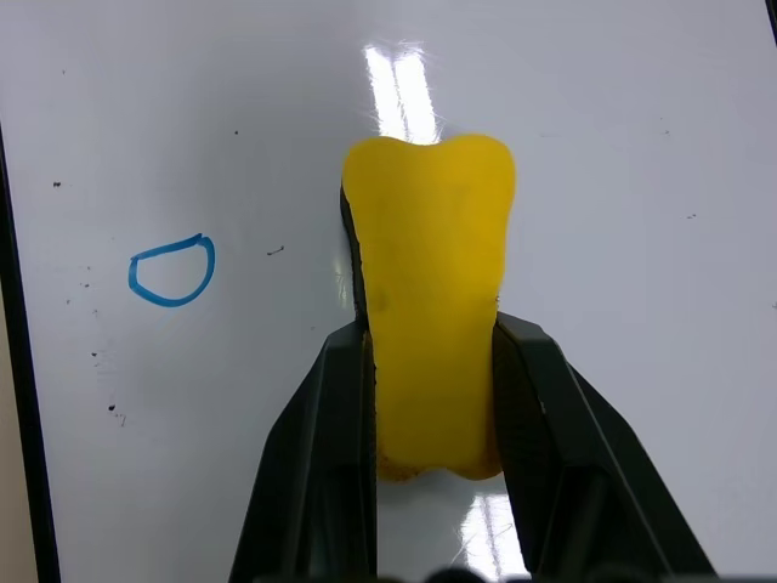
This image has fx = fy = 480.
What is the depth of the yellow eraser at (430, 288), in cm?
9.1
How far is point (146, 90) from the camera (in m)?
0.12
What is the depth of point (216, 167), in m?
0.12
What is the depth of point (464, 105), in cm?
12.8
